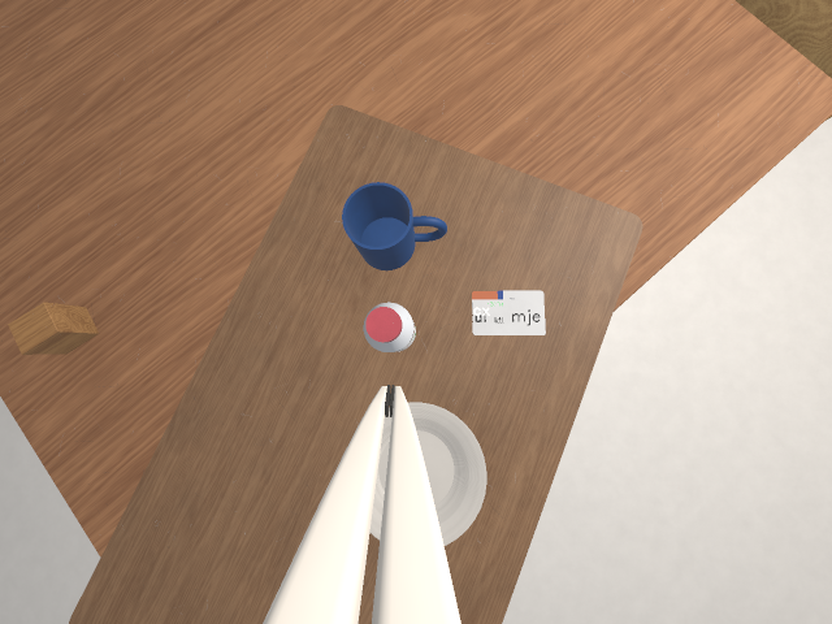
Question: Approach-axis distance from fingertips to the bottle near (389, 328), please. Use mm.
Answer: 104 millimeters

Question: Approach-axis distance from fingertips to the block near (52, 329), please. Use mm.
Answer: 185 millimeters

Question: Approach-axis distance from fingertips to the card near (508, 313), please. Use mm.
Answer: 205 millimeters

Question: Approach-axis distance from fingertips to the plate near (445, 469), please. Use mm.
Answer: 132 millimeters

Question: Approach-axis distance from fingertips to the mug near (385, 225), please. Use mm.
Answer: 256 millimeters

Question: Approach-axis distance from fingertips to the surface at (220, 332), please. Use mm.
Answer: 213 millimeters

